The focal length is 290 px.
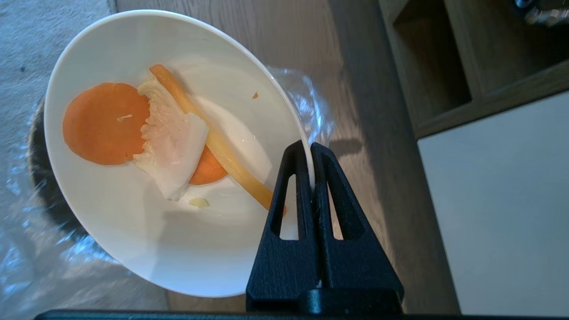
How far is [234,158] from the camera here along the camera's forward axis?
0.14 m

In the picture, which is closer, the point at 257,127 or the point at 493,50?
the point at 257,127

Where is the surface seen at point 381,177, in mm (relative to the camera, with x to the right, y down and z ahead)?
(188, 34, 564)

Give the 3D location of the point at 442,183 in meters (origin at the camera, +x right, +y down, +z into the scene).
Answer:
(0.227, 0.034, 0.412)

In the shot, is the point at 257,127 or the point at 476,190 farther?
the point at 476,190

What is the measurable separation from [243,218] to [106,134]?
81 millimetres

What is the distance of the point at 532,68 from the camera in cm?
29.5

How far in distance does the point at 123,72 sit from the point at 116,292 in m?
0.53

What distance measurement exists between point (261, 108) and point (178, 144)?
1.88 inches

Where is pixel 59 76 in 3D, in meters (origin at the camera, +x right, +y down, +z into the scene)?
(-0.088, -0.032, 0.110)

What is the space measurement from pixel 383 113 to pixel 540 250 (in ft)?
1.19

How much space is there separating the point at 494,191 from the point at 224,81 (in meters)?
0.32

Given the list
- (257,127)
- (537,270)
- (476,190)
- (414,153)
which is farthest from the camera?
(414,153)

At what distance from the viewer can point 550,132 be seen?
23.0 cm

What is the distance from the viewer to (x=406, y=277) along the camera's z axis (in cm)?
54.6

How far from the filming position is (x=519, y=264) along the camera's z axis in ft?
0.97

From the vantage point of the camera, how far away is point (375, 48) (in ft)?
1.96

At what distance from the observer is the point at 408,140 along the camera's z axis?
0.57 metres

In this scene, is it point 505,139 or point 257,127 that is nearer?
point 257,127

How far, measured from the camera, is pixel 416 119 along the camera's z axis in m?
0.44

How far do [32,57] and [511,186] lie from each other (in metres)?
0.81

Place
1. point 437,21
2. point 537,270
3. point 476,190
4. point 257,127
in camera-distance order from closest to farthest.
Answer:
point 257,127
point 537,270
point 476,190
point 437,21

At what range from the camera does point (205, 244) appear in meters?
0.16
